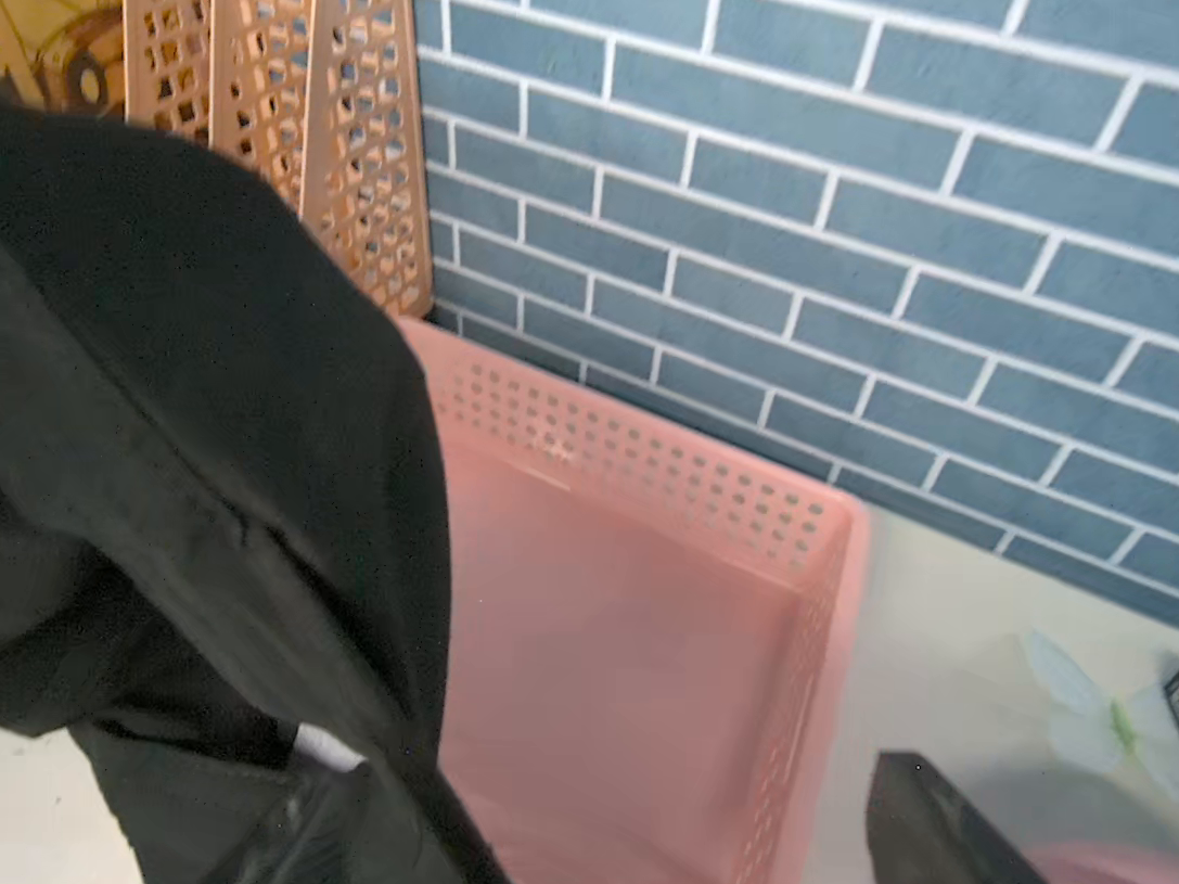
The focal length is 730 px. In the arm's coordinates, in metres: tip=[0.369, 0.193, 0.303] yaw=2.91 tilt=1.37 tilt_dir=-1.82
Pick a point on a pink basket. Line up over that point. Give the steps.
Pink basket: at (657, 566)
Where the gripper would land: below the image
Error right in the image ≈ 0.064 m
Error up in the image ≈ 0.267 m
Image right, in the arm's axes = (cos(yaw), sin(yaw)) = (cos(2.91), sin(2.91)) = (-0.973, 0.230)
Image up, in the arm's axes = (-sin(yaw), cos(yaw)) = (-0.230, -0.973)
Move = error right · image right + error up · image up = 0.064 · (-0.973, 0.230) + 0.267 · (-0.230, -0.973) = (-0.124, -0.245) m
New position = tip + move = (0.369, 0.193) + (-0.124, -0.245) = (0.245, -0.052) m
Length of the move = √((-0.124)² + (-0.245)²) = 0.275 m
Lined up already (within 0.02 m)? 0.275 ≥ 0.02, so no
